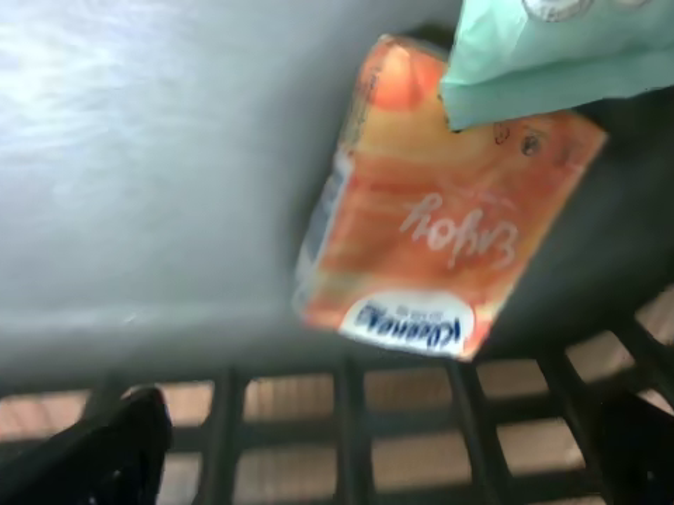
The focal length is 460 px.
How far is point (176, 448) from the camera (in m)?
0.124
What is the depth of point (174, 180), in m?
0.113
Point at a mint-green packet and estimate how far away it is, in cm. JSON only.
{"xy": [603, 51], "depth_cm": 8.6}
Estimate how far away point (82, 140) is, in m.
0.106
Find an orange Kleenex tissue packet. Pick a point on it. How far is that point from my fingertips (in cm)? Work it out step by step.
Where the fingertips would meet: at (376, 414), depth ≈ 9.5 cm
Orange Kleenex tissue packet: at (441, 240), depth ≈ 10.6 cm
Forward = object depth - fingertip depth = 10.6 - 9.5 = 1.1 cm
Right of the fingertips ≈ 1.5 cm
Down from the fingertips ≈ -3.7 cm
Straight-line distance = sqrt(forward^2 + right^2 + down^2) = sqrt(1.1^2 + 1.5^2 + (-3.7)^2) = 4.1 cm
